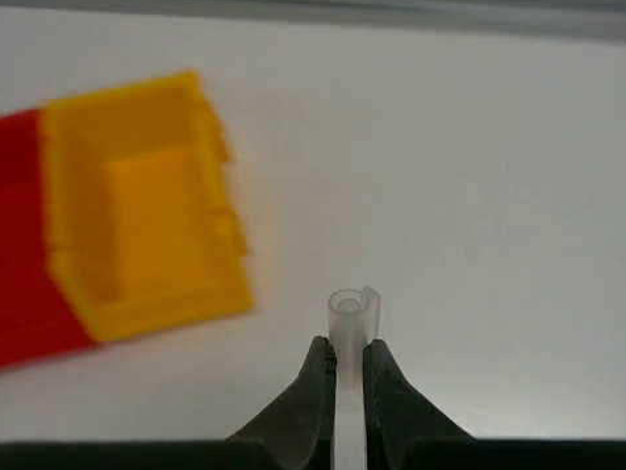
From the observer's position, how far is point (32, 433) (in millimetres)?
397

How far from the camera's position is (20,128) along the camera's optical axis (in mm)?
408

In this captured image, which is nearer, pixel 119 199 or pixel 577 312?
pixel 577 312

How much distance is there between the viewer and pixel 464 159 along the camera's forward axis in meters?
0.431

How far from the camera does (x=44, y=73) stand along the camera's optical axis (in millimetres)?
524

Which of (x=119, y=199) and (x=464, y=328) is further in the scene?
(x=119, y=199)

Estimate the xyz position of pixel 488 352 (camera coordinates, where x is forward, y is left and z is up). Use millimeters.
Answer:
(371, -131, -87)

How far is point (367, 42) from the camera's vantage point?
0.488 m

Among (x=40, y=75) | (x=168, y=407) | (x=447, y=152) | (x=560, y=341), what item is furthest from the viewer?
(x=40, y=75)

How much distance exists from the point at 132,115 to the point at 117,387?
0.211 meters

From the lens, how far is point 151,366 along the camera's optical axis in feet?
1.323

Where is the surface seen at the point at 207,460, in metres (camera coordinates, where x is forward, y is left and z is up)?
(0.034, 0.007, -0.015)

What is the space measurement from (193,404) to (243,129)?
0.777 ft

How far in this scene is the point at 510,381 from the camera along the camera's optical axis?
361mm

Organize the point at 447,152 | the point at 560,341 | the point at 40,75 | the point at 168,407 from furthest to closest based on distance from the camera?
the point at 40,75 > the point at 447,152 > the point at 168,407 > the point at 560,341

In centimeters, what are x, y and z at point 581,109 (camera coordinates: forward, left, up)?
(43.4, -23.2, 10.8)

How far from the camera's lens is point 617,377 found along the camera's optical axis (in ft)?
1.153

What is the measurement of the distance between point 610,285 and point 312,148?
267 millimetres

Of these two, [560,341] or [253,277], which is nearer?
[560,341]

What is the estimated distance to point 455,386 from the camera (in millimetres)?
366

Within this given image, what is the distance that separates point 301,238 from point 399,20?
0.238 metres

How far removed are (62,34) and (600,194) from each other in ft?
1.713

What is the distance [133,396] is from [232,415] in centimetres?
7.9
